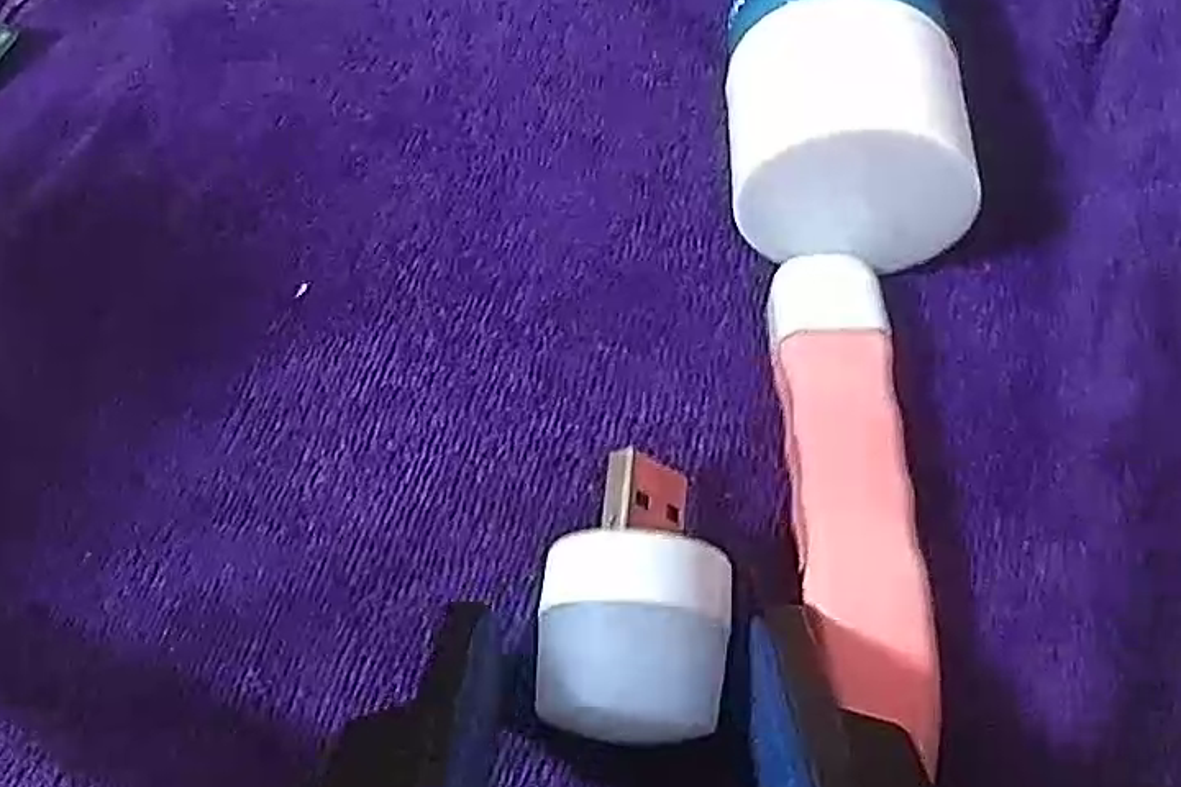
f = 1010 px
Query: Suppose I flip the picture like a mirror. Where does the white bottle at <843, 51> land relative to the USB light: left or right?
Result: left
Query: If someone looked at this image through the back of the sheet, on which side of the white bottle at <843, 51> would they see the USB light, left or right?
Result: right
